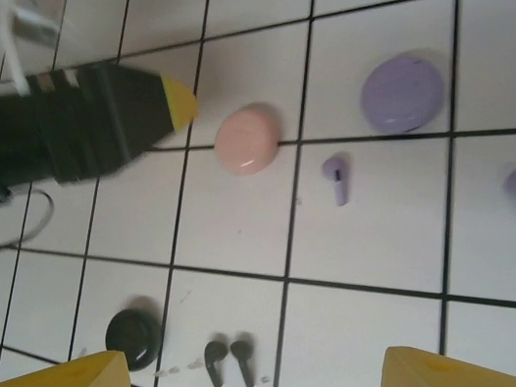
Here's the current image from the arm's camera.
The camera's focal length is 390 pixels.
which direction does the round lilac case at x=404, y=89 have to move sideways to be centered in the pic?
left
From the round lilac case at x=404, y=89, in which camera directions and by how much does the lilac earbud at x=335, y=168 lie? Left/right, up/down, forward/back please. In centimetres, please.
left: 3.9; down: 4.6; forward: 1.9
